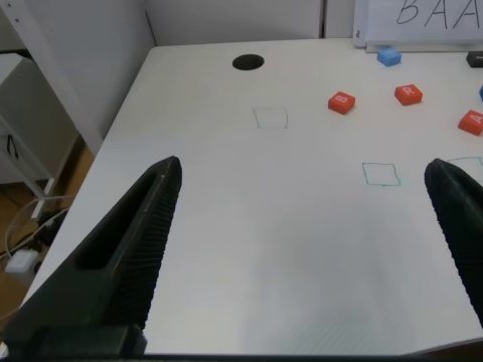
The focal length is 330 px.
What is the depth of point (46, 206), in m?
1.26
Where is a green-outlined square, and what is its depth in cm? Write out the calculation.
Position in the image: (380, 176)
Edges: (364, 174), (396, 174)
Apparent size = 396 − 364 = 32 px
True size ≈ 4.0 cm
Distance from the camera = focal length × true size ÷ apparent size = 330 × 4.0 ÷ 32 = 41.2 cm
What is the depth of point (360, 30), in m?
0.60
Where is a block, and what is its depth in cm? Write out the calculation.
Position in the image: (408, 94)
Edges: (396, 96), (421, 93)
Apparent size = √((421 − 396)² + (96 − 93)²) = 25 px
True size ≈ 3.8 cm
Distance from the camera = focal length × true size ÷ apparent size = 330 × 3.8 ÷ 25 = 50.2 cm
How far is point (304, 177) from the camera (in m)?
0.41
